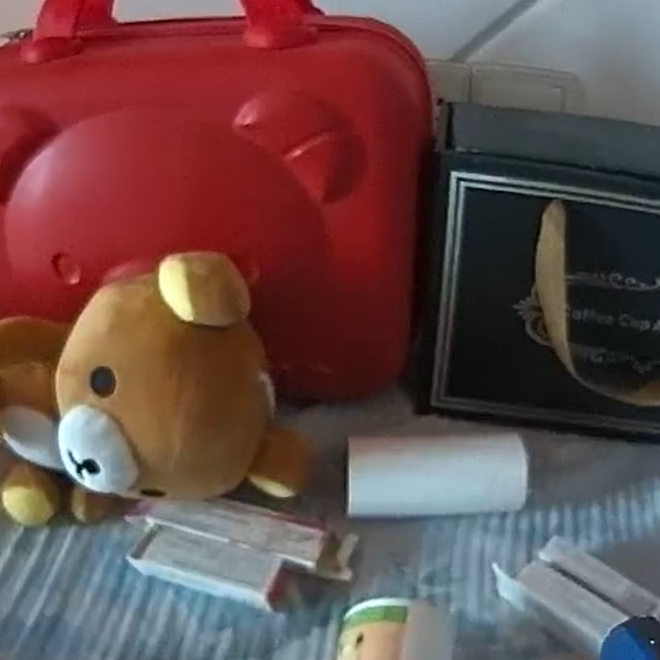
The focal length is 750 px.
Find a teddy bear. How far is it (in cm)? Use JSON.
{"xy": [144, 399], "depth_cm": 34.3}
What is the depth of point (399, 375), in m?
0.458
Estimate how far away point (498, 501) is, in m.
0.393
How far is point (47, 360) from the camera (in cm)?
38.1
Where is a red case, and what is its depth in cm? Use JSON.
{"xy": [272, 138], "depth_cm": 36.0}
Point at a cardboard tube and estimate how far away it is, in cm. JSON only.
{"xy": [399, 475], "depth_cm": 39.2}
